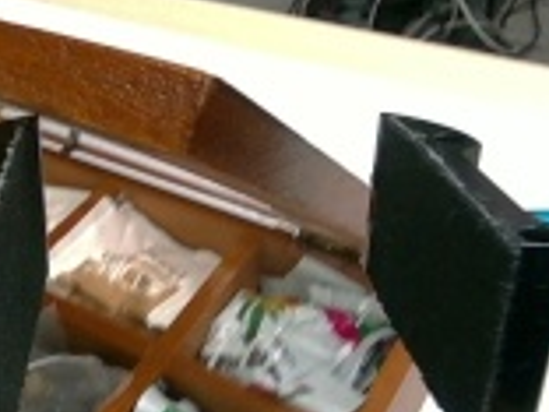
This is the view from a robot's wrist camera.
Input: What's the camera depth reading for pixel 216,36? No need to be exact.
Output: 48 centimeters
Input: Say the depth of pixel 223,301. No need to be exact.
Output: 25 centimeters
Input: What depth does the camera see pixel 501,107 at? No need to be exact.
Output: 41 centimeters
